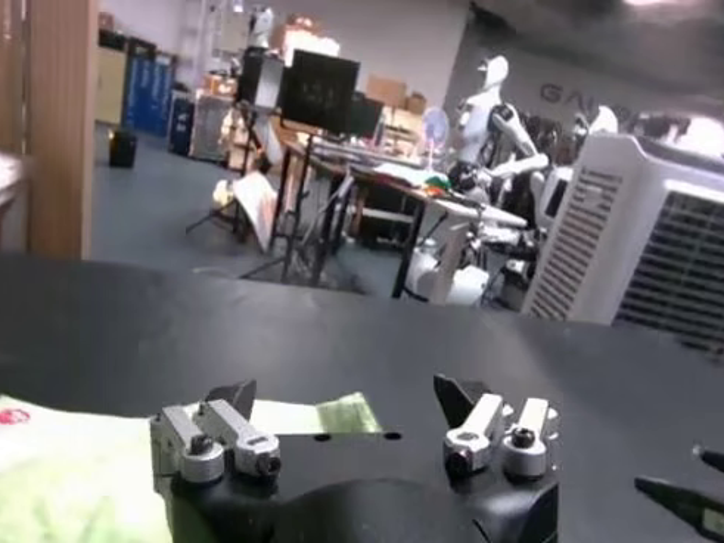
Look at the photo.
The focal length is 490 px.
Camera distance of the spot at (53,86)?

It's about 100.0cm away.

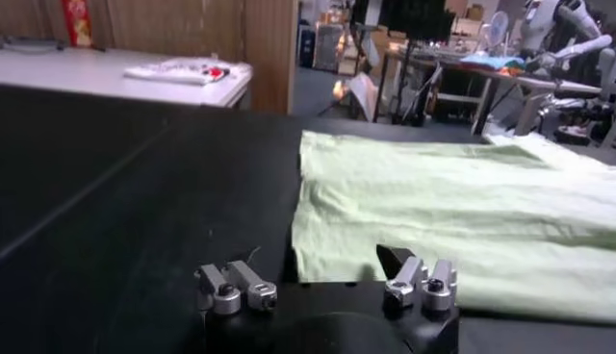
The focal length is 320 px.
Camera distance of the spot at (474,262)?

It's about 26.4cm away.

